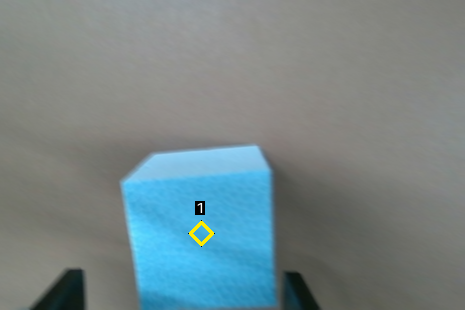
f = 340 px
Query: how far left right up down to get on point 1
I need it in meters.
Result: Right: 0.008m, then up: 0.031m.
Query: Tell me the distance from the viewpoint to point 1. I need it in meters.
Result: Approximately 0.137m.
